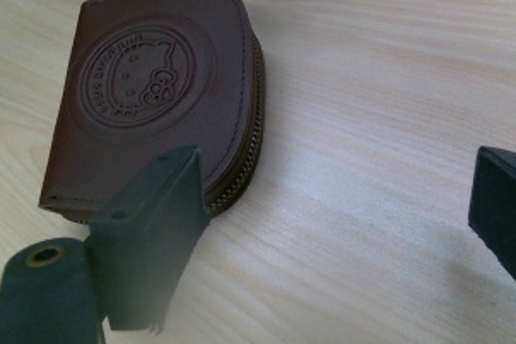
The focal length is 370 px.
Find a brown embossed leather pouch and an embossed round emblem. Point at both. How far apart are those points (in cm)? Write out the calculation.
Brown embossed leather pouch: pixel (164, 91), depth ~ 14.6 cm
Embossed round emblem: pixel (134, 84), depth ~ 14.9 cm
Difference in the image plane ~ 1.4 cm
Depth difference = 14.9 - 14.6 = 0.3 cm
Distance = sqrt(difference in the image plane**2 + depth difference**2) = sqrt(1.4**2 + 0.3**2) = 1.4 cm
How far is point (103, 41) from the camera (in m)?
0.160
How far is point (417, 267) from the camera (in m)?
0.125
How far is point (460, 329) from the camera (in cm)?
11.4
